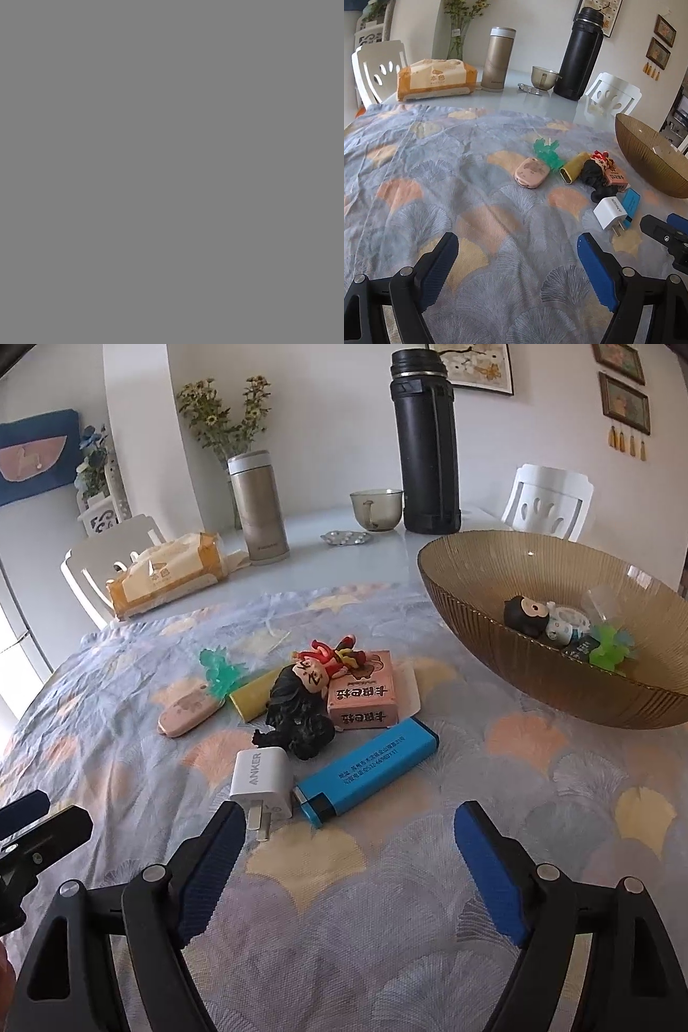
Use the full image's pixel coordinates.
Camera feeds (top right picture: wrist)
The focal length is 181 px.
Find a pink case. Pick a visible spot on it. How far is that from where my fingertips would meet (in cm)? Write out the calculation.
Where the fingertips would meet: at (515, 233), depth ≈ 13.1 cm
Pink case: at (532, 175), depth ≈ 20.8 cm
Forward = object depth - fingertip depth = 20.8 - 13.1 = 7.7 cm
Right of the fingertips ≈ 1.9 cm
Down from the fingertips ≈ -4.8 cm
Distance = sqrt(forward^2 + right^2 + down^2) = sqrt(7.7^2 + 1.9^2 + (-4.8)^2) = 9.3 cm
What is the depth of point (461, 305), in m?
0.104
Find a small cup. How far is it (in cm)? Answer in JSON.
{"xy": [543, 77], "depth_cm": 55.2}
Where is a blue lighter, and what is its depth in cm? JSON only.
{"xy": [631, 203], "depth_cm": 21.2}
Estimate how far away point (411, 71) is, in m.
0.297
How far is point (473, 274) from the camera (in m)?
0.123
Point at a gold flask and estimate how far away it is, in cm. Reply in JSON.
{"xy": [498, 63], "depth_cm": 40.7}
